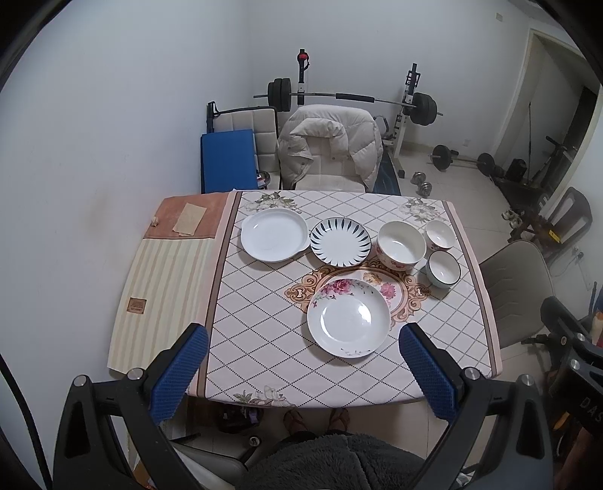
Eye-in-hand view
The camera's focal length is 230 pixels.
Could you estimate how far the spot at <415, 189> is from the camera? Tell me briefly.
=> The camera sees the spot at <415, 189> at a depth of 189.2 cm.
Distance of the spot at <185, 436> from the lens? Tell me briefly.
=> Seen from the camera, the spot at <185, 436> lies at a depth of 77.4 cm.
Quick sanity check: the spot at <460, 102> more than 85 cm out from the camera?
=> yes
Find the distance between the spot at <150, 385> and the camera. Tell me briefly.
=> From the viewpoint of this photo, the spot at <150, 385> is 6.5 cm away.
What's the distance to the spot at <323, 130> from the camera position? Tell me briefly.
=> The depth of the spot at <323, 130> is 109.4 cm.
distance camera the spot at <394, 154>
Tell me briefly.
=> Looking through the camera, the spot at <394, 154> is about 208.6 cm away.
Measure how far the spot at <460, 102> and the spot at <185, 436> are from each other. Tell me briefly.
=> Between the spot at <460, 102> and the spot at <185, 436>, the distance is 361.2 cm.
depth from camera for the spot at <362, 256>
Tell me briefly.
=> The range from the camera to the spot at <362, 256> is 64.9 cm.
